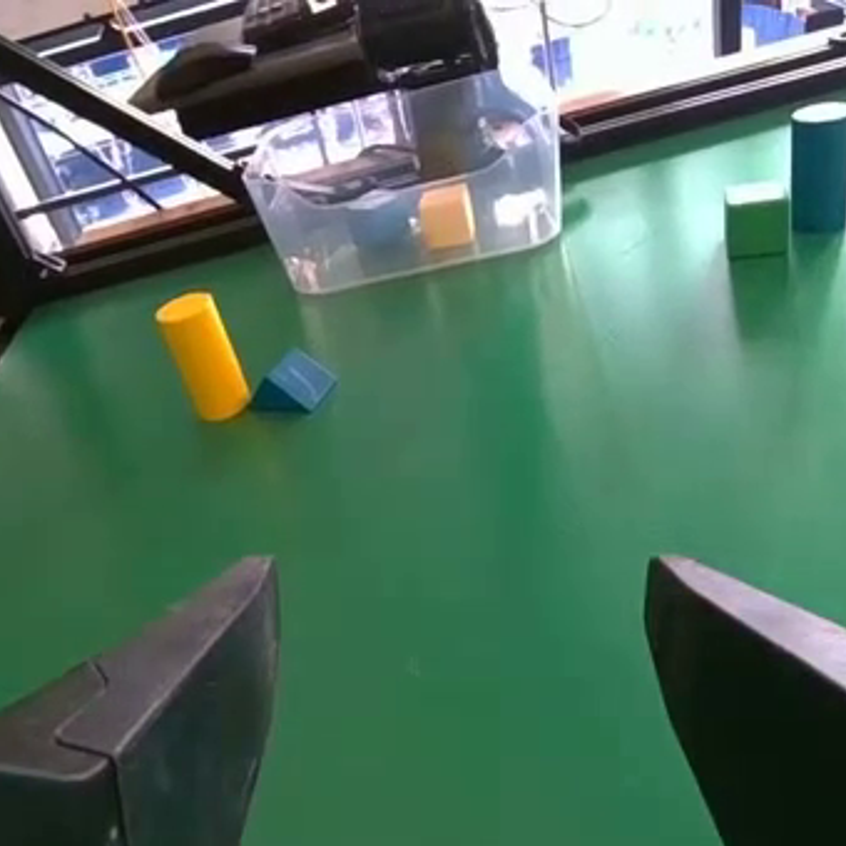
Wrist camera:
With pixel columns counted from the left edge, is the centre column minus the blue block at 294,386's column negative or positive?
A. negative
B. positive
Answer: B
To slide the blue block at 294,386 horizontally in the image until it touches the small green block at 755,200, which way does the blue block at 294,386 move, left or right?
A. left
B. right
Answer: B
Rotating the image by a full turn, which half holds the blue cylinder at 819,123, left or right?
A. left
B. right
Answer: B
